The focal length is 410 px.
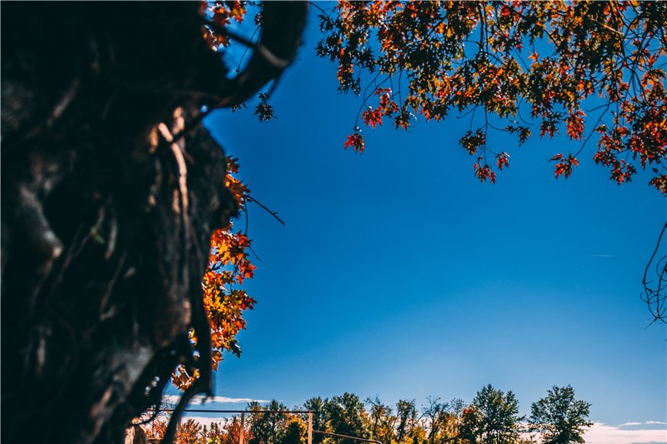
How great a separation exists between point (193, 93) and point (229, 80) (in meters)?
0.29

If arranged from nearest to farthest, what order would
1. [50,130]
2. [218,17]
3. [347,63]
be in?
[50,130] < [218,17] < [347,63]

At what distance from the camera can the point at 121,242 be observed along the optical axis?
2.09m

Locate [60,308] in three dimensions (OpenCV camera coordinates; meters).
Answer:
(-1.30, 0.41, 1.93)

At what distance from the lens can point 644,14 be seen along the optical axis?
514 centimetres

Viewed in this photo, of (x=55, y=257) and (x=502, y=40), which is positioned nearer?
(x=55, y=257)

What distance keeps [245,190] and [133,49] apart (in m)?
3.27

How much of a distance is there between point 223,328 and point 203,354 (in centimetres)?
270

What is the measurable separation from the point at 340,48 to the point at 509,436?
7125 centimetres

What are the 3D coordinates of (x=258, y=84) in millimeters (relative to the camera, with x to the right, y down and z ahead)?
(-411, -758, 2242)

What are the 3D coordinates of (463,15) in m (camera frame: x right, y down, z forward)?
(1.75, -2.79, 5.49)

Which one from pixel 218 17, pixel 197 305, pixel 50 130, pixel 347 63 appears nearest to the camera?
pixel 50 130

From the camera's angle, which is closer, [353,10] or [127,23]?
[127,23]

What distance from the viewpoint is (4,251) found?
1651 millimetres

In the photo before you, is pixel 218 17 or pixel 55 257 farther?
pixel 218 17

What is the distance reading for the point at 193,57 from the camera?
2248 millimetres

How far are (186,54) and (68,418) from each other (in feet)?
6.36

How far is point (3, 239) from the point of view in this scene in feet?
5.37

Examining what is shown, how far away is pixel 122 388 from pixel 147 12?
194 cm

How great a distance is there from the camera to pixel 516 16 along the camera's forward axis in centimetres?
584

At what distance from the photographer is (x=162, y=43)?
2.15 m

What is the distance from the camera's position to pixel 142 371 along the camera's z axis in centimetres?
233

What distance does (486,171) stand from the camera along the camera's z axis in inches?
270
